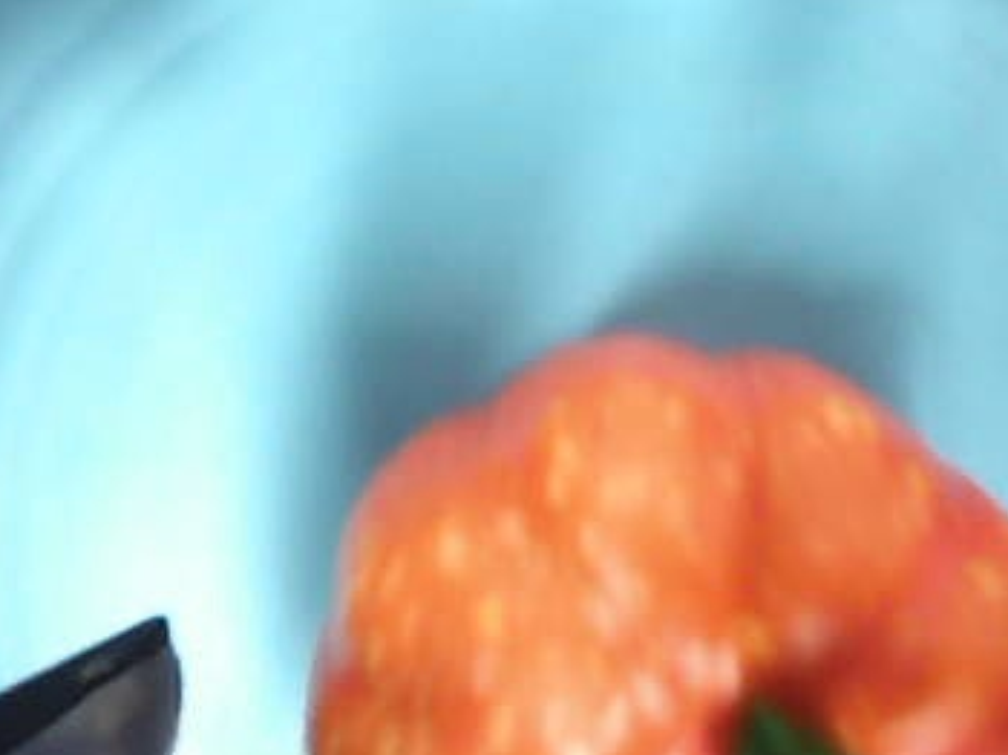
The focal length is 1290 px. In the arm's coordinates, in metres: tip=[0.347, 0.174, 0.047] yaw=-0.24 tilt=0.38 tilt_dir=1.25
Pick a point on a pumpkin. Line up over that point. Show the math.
Pumpkin: at (686, 695)
Where the gripper would land: (638, 653)
Gap right in the picture ≈ 0.003 m
Gap up in the picture ≈ 0.001 m
Picture right, in the arm's axes = (cos(yaw), sin(yaw)) = (cos(-0.24), sin(-0.24)) = (0.971, -0.238)
Picture up, in the arm's axes = (-sin(yaw), cos(yaw)) = (0.238, 0.971)
Move = gap right × picture right + gap up × picture up = 0.003 × (0.971, -0.238) + 0.001 × (0.238, 0.971) = (0.003, 0.000) m
New position = tip + move = (0.347, 0.174) + (0.003, 0.000) = (0.350, 0.174) m
Length of the move = √(0.003² + 0.000²) = 0.003 m
Lined up before the move (within 0.02 m)? 0.003 < 0.02, so yes
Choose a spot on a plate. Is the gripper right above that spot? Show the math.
Plate: at (557, 61)
Where the gripper would land: (638, 653)
Gap right in the picture ≈ -0.010 m
Gap up in the picture ≈ 0.070 m
Picture right, in the arm's axes = (cos(yaw), sin(yaw)) = (cos(-0.24), sin(-0.24)) = (0.971, -0.238)
Picture up, in the arm's axes = (-sin(yaw), cos(yaw)) = (0.238, 0.971)
Move = gap right × picture right + gap up × picture up = -0.010 × (0.971, -0.238) + 0.070 × (0.238, 0.971) = (0.007, 0.070) m
New position = tip + move = (0.347, 0.174) + (0.007, 0.070) = (0.354, 0.244) m
Length of the move = √(0.007² + 0.070²) = 0.070 m
Lined up (within 0.02 m)? 0.070 ≥ 0.02, so no
